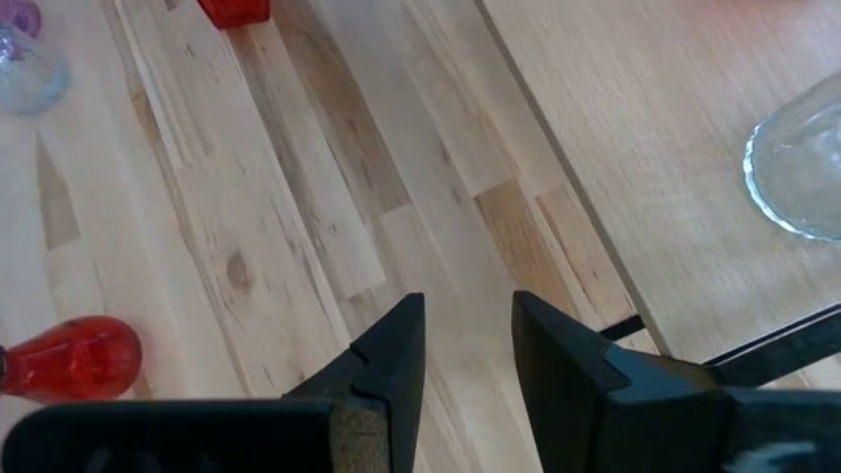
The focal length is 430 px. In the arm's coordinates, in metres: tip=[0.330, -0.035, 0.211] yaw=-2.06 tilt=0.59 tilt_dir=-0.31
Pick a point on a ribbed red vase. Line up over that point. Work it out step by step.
Ribbed red vase: at (76, 363)
Where the gripper would land: (477, 324)
Gap right in the picture ≈ -0.277 m
Gap up in the picture ≈ -0.029 m
Picture right, in the arm's axes = (cos(yaw), sin(yaw)) = (cos(-2.06), sin(-2.06)) = (-0.470, -0.883)
Picture up, in the arm's axes = (-sin(yaw), cos(yaw)) = (0.883, -0.470)
Move = gap right * picture right + gap up * picture up = -0.277 * (-0.470, -0.883) + (-0.029) * (0.883, -0.470) = (0.105, 0.258) m
New position = tip + move = (0.330, -0.035) + (0.105, 0.258) = (0.435, 0.223) m
Distance to move = sqrt(0.105^2 + 0.258^2) = 0.279 m
Lined up to begin with (within 0.02 m)? 0.279 >= 0.02, so no
